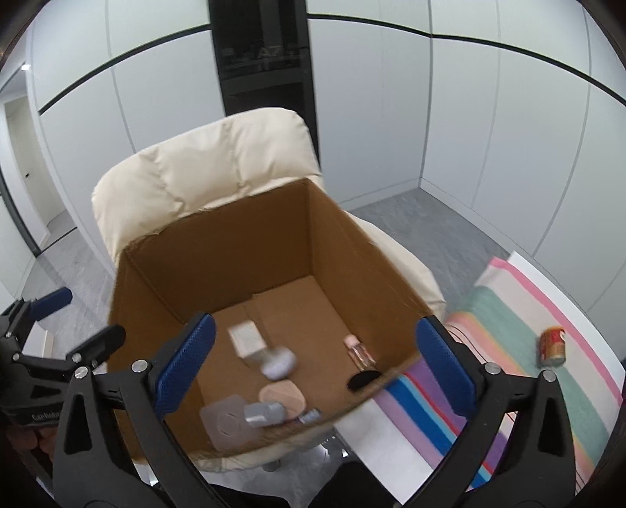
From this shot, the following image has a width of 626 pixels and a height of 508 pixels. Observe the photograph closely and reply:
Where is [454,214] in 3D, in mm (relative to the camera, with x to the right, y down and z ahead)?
(853, -195, 1278)

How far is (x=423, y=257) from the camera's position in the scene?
41.97 inches

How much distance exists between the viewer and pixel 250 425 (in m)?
0.25

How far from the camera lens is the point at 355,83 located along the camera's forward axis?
889 mm

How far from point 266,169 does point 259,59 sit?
1.896 feet

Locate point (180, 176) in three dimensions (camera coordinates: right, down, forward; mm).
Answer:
(-277, -145, 430)

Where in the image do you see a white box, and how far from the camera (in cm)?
(244, 336), 33.9 cm

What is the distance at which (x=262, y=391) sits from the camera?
1.002ft

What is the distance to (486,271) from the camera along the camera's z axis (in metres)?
0.42

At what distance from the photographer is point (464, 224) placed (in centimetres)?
120.4

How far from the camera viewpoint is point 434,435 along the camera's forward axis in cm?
21.5

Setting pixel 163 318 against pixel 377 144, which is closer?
pixel 163 318

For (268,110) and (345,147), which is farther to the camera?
(345,147)

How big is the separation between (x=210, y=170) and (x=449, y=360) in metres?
0.51

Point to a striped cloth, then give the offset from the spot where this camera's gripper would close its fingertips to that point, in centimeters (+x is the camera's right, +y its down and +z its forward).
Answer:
(504, 351), offset (31.7, 14.0, 14.9)

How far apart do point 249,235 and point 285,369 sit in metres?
0.21

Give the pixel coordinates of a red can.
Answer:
(553,344)

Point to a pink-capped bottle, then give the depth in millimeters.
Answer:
(360, 351), 351 millimeters

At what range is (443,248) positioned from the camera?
1.09m

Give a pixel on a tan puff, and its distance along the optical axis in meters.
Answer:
(281, 392), 0.303 meters

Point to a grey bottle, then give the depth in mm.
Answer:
(264, 414), 265 mm

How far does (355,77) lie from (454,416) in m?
1.18

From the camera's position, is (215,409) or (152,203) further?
(152,203)
